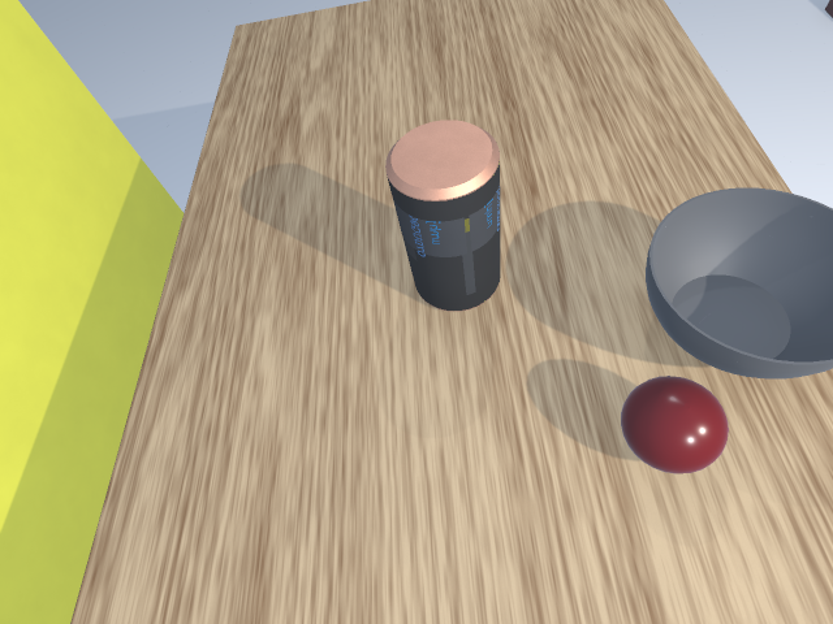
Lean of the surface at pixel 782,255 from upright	31°
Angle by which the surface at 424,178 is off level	0°
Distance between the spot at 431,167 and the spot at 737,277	228 millimeters
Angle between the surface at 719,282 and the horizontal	0°
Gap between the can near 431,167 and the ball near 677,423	117 millimeters
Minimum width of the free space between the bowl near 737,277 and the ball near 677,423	15 millimeters
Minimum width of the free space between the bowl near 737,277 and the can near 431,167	91 millimeters
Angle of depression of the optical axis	57°
